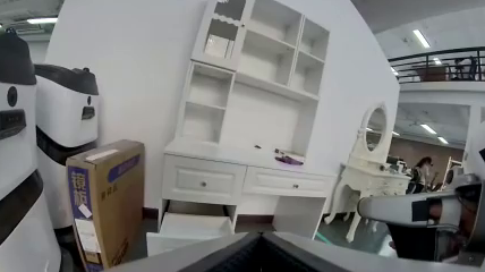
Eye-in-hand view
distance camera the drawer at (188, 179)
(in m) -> ~0.739 m
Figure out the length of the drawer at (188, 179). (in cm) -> ~37.0 cm
